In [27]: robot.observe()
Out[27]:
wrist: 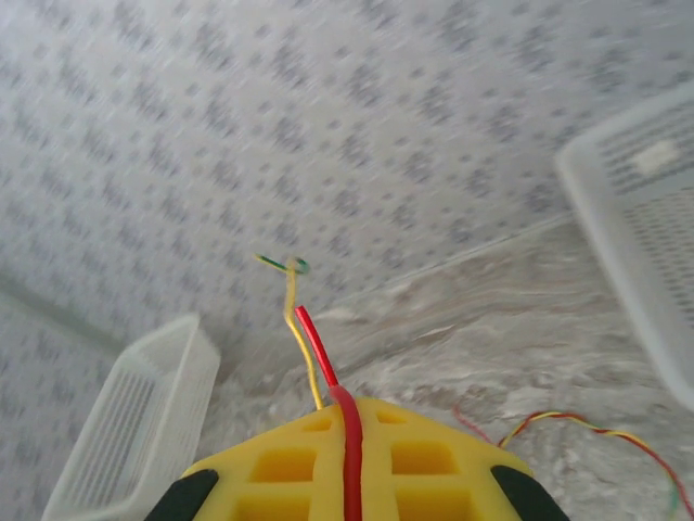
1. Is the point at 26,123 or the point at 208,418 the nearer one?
the point at 26,123
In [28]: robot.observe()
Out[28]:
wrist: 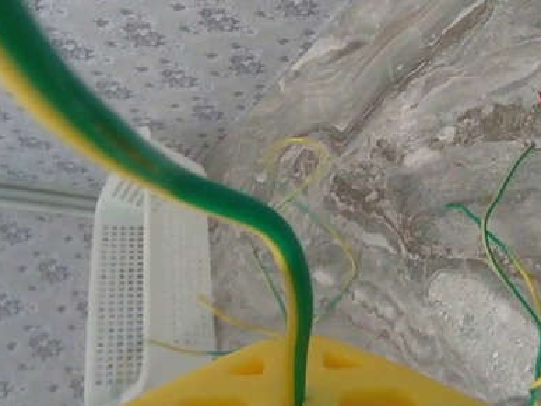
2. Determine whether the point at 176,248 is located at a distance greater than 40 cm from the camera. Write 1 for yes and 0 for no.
1
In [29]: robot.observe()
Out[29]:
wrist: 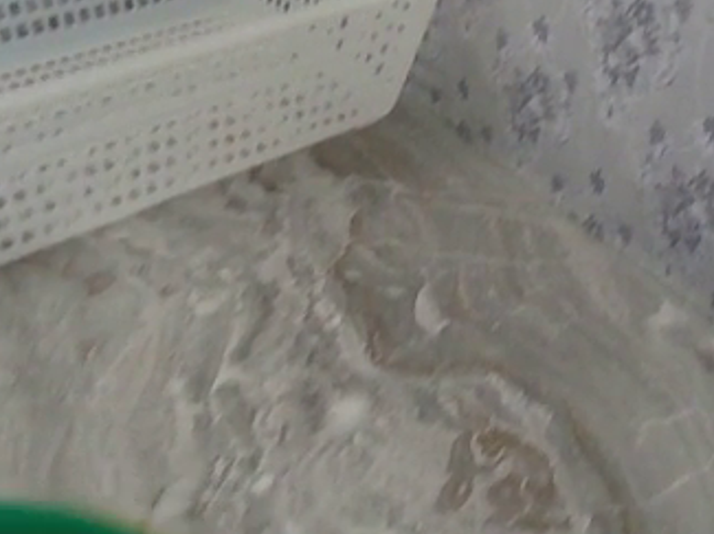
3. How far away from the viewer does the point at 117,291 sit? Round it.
roughly 41 cm
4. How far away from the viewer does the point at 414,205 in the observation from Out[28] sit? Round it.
roughly 43 cm
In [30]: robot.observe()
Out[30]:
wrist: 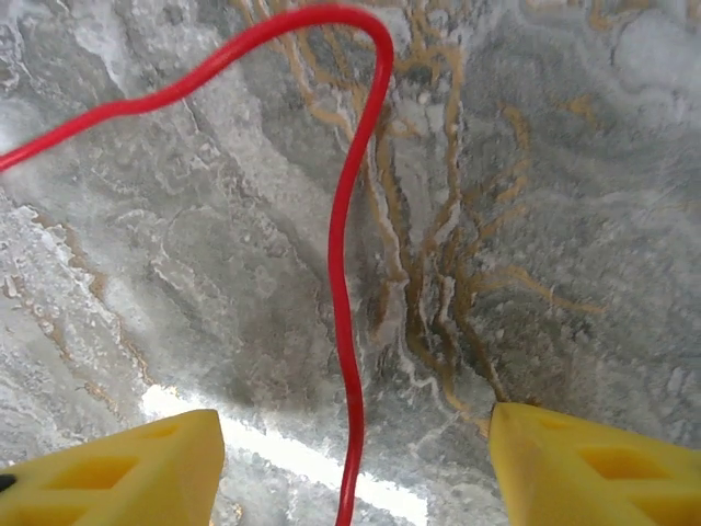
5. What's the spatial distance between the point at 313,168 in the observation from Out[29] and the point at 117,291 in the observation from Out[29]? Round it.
roughly 13 cm
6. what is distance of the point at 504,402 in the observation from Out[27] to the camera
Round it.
roughly 47 cm
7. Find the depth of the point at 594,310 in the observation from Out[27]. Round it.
roughly 47 cm
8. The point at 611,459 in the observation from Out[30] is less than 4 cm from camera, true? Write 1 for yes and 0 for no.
0
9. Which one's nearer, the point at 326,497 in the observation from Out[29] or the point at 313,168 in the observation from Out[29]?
the point at 326,497 in the observation from Out[29]
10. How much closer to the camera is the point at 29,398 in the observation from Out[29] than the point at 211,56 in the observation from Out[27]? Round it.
11 cm
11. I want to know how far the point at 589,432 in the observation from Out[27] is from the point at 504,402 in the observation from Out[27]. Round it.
roughly 9 cm
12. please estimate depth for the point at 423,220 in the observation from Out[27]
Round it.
roughly 62 cm
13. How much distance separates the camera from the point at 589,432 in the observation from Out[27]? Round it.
roughly 40 cm
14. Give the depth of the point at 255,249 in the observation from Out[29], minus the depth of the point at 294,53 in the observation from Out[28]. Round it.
-21 cm
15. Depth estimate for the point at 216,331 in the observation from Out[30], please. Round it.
roughly 10 cm
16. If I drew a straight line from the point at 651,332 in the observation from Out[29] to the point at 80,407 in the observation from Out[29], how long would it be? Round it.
roughly 25 cm
